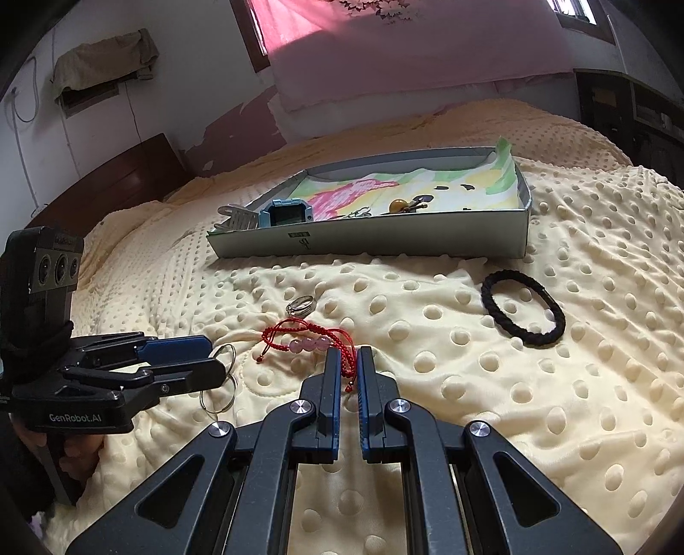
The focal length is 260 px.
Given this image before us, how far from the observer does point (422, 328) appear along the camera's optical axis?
0.395 ft

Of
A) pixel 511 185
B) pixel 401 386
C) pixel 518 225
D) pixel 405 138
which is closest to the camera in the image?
pixel 401 386

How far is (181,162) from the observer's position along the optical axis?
4.726ft

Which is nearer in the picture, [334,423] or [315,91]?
[334,423]

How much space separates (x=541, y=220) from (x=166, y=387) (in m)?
0.288

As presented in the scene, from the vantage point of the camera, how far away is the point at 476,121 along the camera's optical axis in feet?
1.780

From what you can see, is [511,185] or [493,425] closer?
[493,425]

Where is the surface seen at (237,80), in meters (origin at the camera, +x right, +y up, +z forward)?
(-0.556, 1.080, 0.960)

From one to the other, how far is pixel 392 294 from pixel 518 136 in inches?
20.01

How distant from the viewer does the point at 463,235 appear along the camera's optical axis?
6.04 inches

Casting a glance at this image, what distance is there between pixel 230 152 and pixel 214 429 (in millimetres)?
1631

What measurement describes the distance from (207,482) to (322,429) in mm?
38

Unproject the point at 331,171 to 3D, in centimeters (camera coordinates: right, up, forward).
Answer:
(-2.2, 20.2, 42.4)

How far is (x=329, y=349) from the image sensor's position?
11.8cm

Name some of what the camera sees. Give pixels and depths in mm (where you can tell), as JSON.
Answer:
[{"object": "pink pillow", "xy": [406, 51]}, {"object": "ring", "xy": [301, 305]}, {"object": "black braided hair tie", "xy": [523, 314]}, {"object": "tray", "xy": [372, 243], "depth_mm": 188}]

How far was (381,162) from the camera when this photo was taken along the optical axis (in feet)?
1.244

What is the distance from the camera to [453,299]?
0.129 meters

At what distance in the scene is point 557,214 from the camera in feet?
0.537
